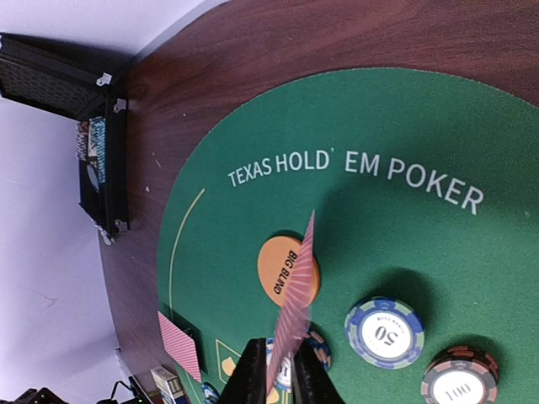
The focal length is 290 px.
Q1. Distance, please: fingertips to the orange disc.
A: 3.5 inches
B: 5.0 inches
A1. A: 3.5 inches

